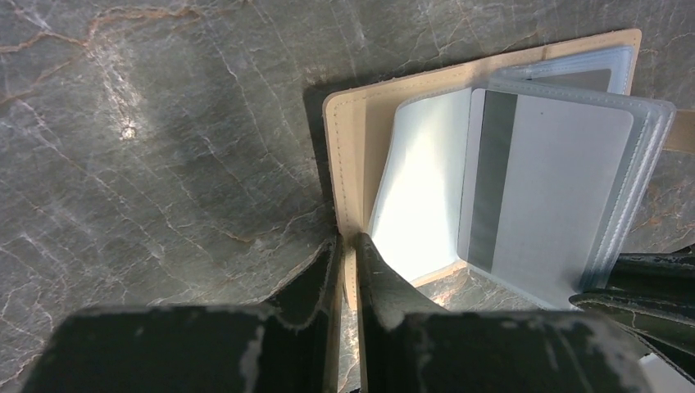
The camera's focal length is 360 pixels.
Taking depth into account, the spot at [377, 254] and the spot at [472, 164] are 2.5 inches apart.
The range from the camera to the spot at [211, 26] is 4.1 inches.
In this image, the depth of the spot at [377, 254] is roughly 4.6 inches.
Of the spot at [315, 70] and the spot at [531, 17], nearest the camera position is the spot at [315, 70].
